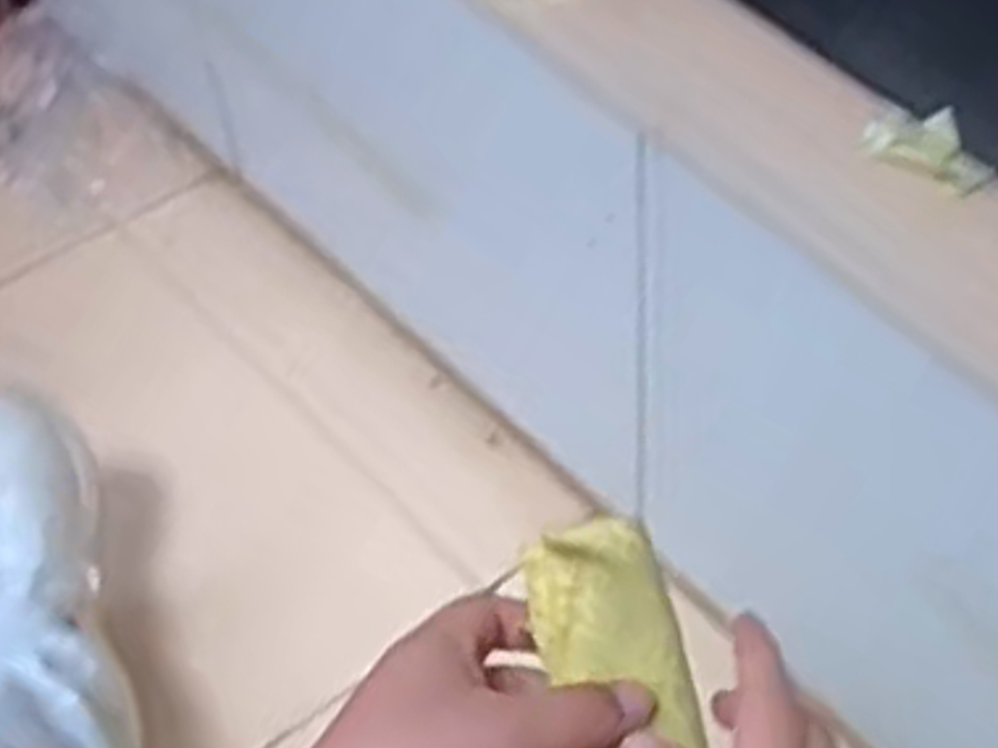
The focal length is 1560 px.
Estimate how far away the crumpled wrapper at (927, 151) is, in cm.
78.3
